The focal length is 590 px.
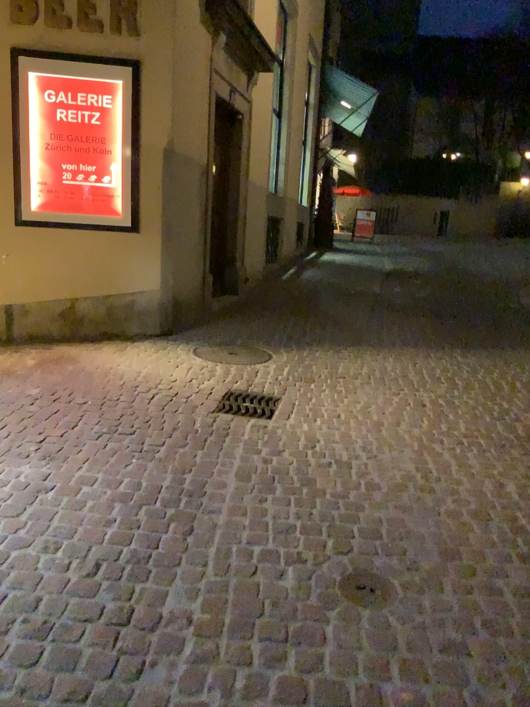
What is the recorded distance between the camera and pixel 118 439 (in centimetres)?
319

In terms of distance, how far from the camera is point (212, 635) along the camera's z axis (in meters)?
1.80

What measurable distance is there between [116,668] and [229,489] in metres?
1.15

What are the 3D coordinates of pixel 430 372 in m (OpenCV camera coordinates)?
(1.37, 0.22, 4.83)

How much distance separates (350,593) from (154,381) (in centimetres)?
256

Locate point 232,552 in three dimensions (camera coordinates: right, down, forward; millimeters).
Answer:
(-123, 790, 2242)

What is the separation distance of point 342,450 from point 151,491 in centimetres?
113

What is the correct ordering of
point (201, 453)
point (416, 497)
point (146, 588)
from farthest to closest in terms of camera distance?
1. point (201, 453)
2. point (416, 497)
3. point (146, 588)

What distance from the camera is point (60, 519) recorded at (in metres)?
2.34

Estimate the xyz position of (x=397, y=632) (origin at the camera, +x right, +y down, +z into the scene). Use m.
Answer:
(0.42, 0.91, 1.85)

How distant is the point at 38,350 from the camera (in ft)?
16.0

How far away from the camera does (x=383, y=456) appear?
3.19 metres

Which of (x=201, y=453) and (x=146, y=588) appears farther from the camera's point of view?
(x=201, y=453)

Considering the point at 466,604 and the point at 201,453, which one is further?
the point at 201,453

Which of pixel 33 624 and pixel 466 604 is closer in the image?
pixel 33 624

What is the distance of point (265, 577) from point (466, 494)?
1168mm

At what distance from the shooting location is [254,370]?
4.72 m

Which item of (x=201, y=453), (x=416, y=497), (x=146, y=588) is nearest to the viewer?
(x=146, y=588)

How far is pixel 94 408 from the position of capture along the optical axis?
3.62m

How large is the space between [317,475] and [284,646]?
3.96 feet

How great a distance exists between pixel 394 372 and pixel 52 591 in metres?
3.44

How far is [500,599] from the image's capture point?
203 centimetres

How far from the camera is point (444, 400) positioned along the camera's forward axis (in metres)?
4.16
